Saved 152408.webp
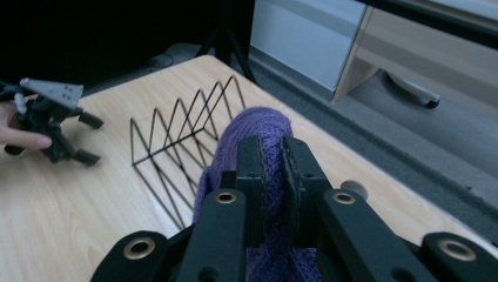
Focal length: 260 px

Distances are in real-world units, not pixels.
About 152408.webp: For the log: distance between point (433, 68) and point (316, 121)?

0.59 metres

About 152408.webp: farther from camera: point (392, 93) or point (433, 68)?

point (392, 93)

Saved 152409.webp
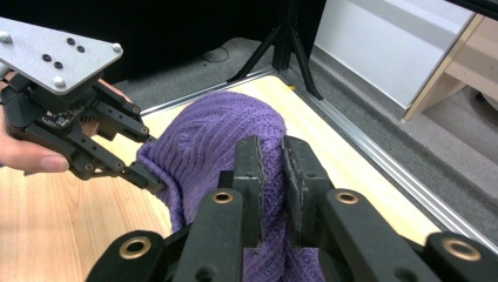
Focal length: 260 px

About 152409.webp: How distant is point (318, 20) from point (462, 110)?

0.95 metres

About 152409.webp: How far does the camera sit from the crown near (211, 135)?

0.14 metres

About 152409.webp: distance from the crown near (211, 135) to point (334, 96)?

1.45 metres

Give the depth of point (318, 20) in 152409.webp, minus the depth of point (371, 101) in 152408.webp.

-0.27 metres

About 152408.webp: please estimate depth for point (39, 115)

0.39 metres

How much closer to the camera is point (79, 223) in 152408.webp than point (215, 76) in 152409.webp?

1.17 metres

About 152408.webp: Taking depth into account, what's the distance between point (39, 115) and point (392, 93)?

1.86 metres

